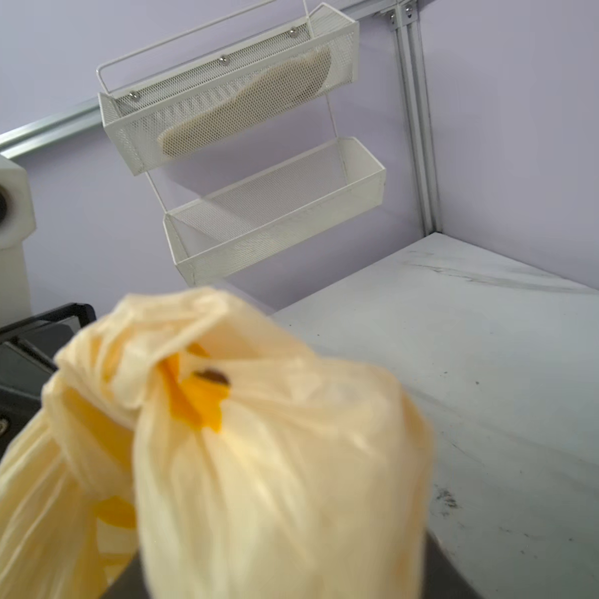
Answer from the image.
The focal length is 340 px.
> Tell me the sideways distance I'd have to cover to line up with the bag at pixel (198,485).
16 millimeters to the left
